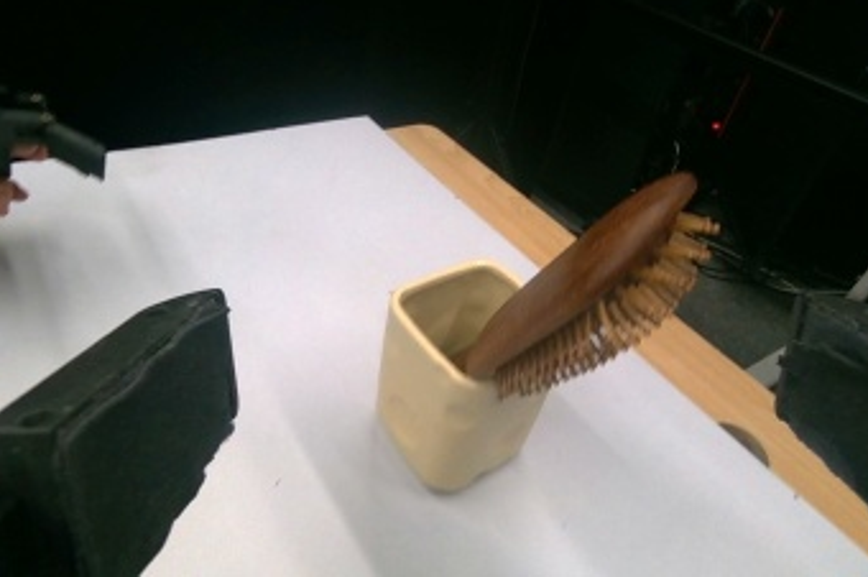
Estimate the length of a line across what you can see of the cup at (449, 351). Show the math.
Physical size ≈ 12.3 cm
Endpoints: (430, 277), (482, 475)
Size in the image = sqrt((482 - 430)^2 + (475 - 277)^2) = 205 px
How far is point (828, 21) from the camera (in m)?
1.375
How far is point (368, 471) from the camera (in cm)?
34.0
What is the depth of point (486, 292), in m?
0.347
